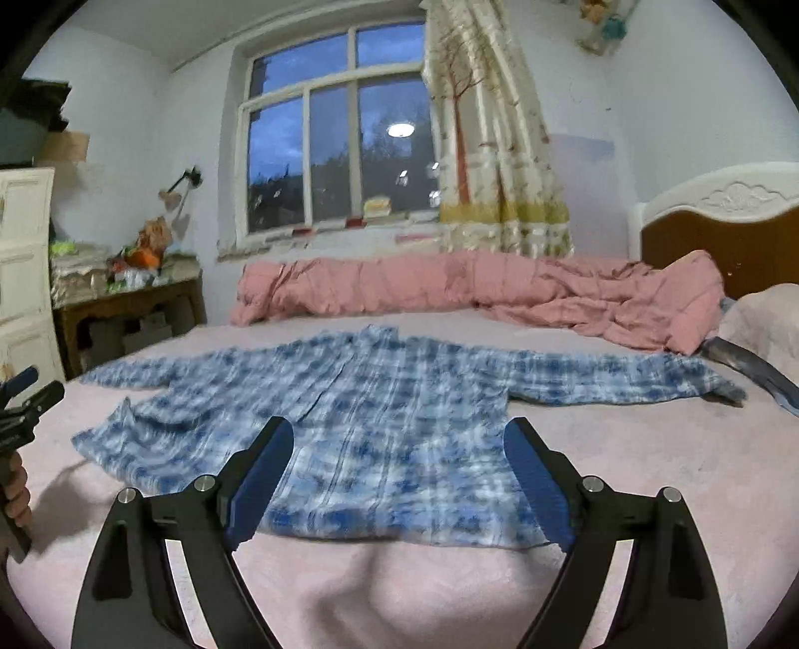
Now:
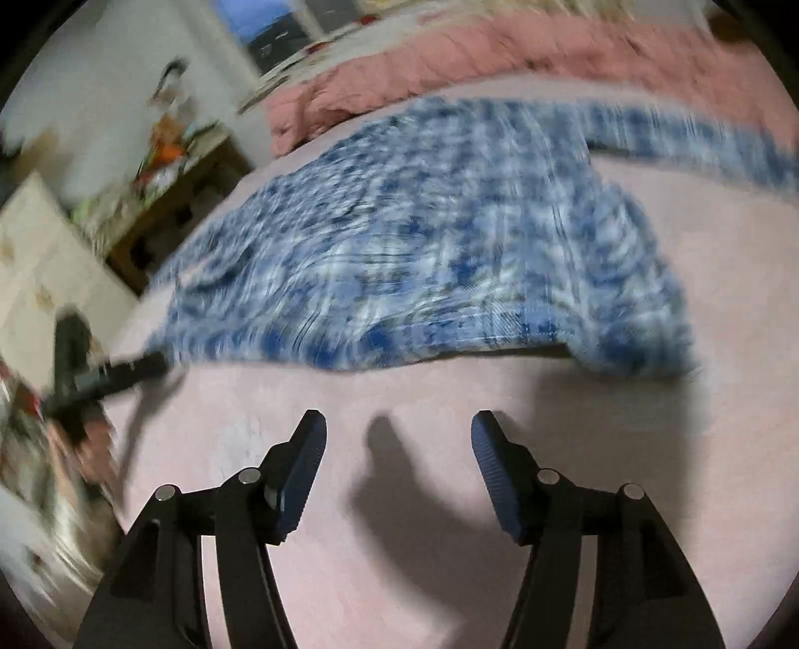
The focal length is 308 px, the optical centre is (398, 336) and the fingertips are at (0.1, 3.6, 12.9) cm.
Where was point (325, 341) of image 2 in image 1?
[285, 510]
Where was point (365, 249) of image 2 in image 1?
[323, 458]
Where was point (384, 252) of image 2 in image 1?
[338, 464]
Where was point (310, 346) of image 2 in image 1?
[272, 511]
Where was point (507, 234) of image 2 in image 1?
[438, 464]
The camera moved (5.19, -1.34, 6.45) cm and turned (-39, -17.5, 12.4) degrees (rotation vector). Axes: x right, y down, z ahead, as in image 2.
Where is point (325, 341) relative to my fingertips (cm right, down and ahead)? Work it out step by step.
Match in image 1: (285, 510)
Lens distortion: too large to triangulate
Estimated depth: about 20.1 cm
Right of the camera = (x - centre x) * depth / focal length = (325 - 398) * 20.1 / 308 = -4.8 cm
Down from the camera = (y - centre y) * depth / focal length = (341 - 336) * 20.1 / 308 = 0.3 cm
From the fingertips = (right, down, depth) - fingertips = (-4.8, 0.3, 20.1) - (0.1, 3.6, 12.9) = (-4.9, -3.3, 7.2) cm
If I closed now, would that point be between the fingertips? no
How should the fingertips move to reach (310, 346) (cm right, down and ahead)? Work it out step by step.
Match in image 1: (272, 511)
Lens distortion: too large to triangulate
Estimated depth: about 20.2 cm
Right of the camera: about -6.0 cm
Down from the camera: about 0.7 cm
From the fingertips = (right, down, depth) - fingertips = (-6.0, 0.7, 20.2) - (0.1, 3.6, 12.9) = (-6.1, -2.9, 7.3) cm
If I closed now, would that point be between the fingertips? no
